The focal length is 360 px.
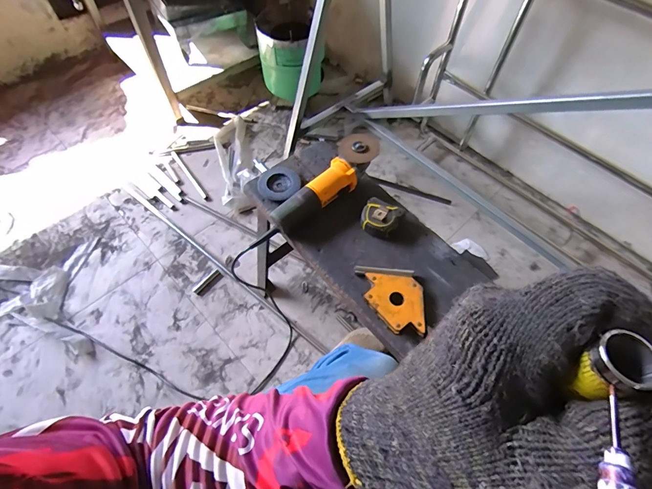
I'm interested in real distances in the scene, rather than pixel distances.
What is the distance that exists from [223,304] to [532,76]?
3.802 ft

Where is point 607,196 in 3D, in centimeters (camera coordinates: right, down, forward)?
(93.5, -16.0, 119.5)

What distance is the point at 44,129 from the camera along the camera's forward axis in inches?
51.33

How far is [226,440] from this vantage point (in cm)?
23.6

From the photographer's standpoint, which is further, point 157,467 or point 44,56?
point 44,56

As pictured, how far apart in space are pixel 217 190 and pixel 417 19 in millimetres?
937

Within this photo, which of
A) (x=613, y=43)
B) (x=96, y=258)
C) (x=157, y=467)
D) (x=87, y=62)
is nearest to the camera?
(x=157, y=467)

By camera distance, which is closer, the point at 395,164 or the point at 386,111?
the point at 386,111

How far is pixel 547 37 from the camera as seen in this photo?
1018mm

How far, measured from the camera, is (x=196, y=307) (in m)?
1.071

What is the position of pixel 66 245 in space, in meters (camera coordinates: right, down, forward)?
(-0.802, 0.004, 1.109)

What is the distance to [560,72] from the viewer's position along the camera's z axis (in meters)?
1.045

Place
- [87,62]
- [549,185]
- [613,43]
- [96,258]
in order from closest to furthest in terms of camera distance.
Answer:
[613,43] < [96,258] < [549,185] < [87,62]

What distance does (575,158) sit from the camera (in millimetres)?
1207

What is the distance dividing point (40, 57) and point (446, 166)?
162.2cm

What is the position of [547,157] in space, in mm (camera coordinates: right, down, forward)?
(776, -305, 1259)

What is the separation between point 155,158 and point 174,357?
28.48 inches

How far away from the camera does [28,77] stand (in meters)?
1.347

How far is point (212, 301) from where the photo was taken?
108.2 centimetres

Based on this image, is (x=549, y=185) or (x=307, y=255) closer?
(x=307, y=255)

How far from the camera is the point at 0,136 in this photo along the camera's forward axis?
1.326 meters

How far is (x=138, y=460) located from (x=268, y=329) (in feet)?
2.615

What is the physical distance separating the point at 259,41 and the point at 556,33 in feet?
2.987
